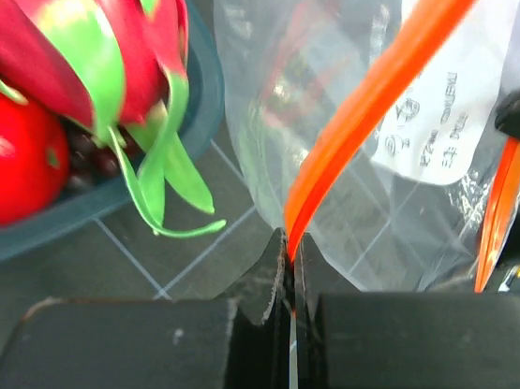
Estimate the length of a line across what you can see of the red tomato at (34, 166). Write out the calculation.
True size ≈ 5.3 cm
Endpoints: (34, 103), (34, 212)
Size in the image = 212 - 103 = 109 px
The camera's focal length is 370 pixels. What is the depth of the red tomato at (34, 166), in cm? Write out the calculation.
Distance = focal length * true size / size in the image = 370 * 5.3 / 109 = 18.0 cm
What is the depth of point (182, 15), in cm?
19.1
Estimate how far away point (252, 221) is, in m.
0.318
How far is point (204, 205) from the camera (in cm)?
20.5
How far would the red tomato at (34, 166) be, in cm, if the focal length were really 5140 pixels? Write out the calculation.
Distance = focal length * true size / size in the image = 5140 * 5.3 / 109 = 249.9 cm
